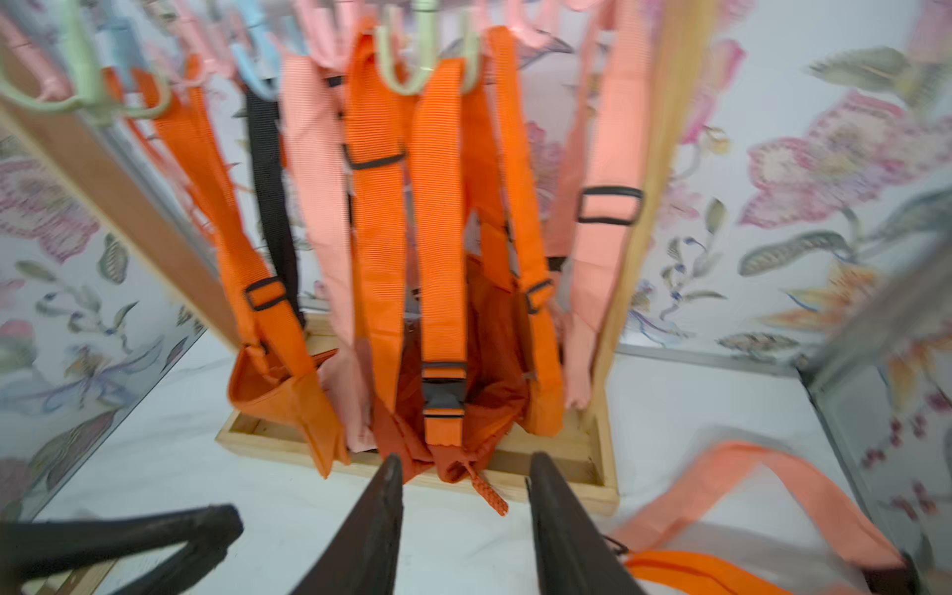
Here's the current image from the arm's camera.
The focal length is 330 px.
Measured in 3D, the distance from the green hook @ [94, 100] to the orange strap @ [375, 112] is 18.1 cm.
The real-world width of the orange strap @ [375, 112] is close to 3.7 cm.
A ruler laid along the orange strap @ [375, 112] would read about 29.0 cm.
